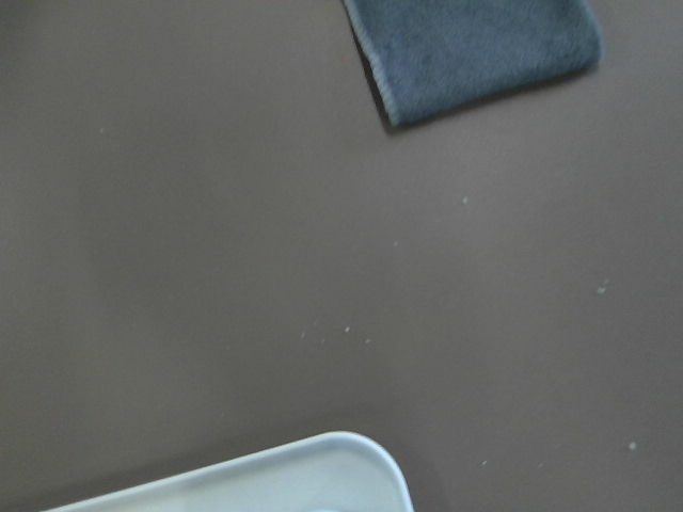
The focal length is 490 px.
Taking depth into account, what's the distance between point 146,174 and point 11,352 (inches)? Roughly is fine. About 5in apart.
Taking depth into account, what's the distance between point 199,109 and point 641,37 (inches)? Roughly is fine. About 10in apart.
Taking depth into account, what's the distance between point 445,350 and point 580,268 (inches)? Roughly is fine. About 3in apart.
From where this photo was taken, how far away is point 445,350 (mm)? 263mm.
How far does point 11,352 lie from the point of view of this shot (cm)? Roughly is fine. 30cm or so.
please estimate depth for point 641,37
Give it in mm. Roughly 273mm from the viewpoint.
